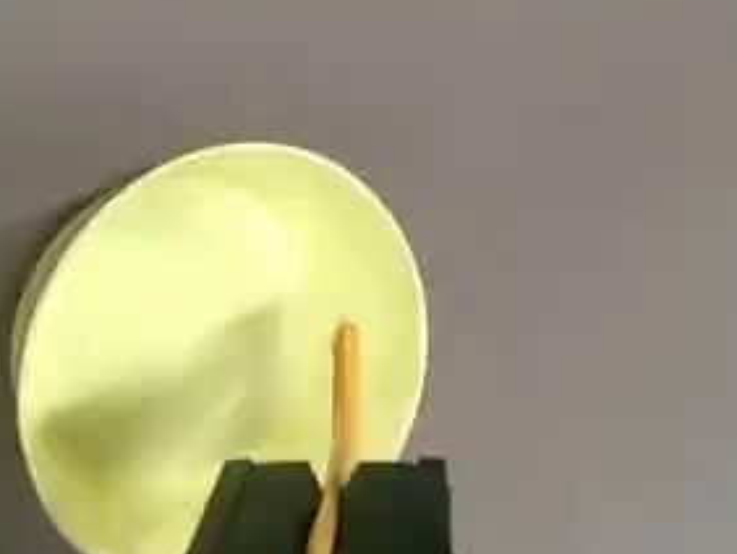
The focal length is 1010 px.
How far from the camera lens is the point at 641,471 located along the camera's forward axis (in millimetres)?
441

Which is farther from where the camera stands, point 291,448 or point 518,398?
point 518,398

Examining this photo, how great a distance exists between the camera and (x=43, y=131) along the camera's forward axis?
27.1cm

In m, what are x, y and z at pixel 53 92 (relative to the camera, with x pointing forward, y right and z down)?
(0.271, -0.084, -0.050)

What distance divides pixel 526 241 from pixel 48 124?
0.185 meters

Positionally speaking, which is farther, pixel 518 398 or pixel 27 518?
pixel 518 398

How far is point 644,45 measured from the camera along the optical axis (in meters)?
0.405

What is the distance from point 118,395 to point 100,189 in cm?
5.8

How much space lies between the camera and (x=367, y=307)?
30.5 cm

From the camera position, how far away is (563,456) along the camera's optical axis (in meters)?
0.410

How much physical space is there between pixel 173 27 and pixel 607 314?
21.8 centimetres

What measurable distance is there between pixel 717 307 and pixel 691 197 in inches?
2.21

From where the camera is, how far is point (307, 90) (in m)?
0.317

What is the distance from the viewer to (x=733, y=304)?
464 millimetres

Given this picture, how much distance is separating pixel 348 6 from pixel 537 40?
8.5 centimetres

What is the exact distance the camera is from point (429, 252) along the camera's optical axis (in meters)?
0.355

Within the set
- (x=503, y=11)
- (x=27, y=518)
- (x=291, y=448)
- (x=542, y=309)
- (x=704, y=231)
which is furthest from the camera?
(x=704, y=231)

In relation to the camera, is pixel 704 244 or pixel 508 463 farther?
pixel 704 244

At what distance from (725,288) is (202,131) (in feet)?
0.887

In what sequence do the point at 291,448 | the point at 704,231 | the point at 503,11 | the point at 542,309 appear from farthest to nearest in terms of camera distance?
the point at 704,231 → the point at 542,309 → the point at 503,11 → the point at 291,448

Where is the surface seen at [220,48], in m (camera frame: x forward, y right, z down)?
(0.298, -0.044, -0.068)

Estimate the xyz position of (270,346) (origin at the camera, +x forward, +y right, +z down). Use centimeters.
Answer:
(31.8, -3.0, 2.1)

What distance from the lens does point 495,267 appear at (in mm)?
374
